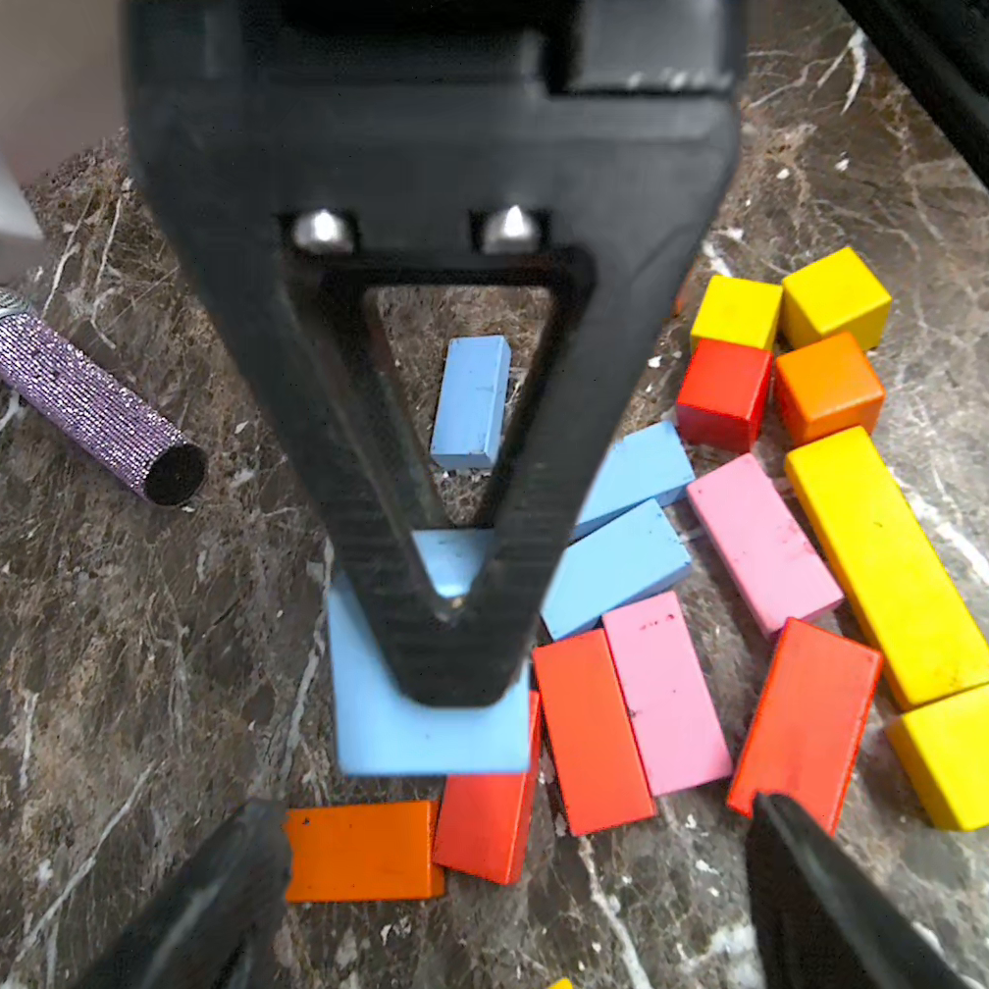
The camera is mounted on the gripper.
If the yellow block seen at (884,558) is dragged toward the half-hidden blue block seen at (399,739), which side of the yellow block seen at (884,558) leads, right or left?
left

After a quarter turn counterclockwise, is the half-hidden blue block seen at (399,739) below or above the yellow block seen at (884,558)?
below

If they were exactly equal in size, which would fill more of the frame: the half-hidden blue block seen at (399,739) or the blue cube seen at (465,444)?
the half-hidden blue block

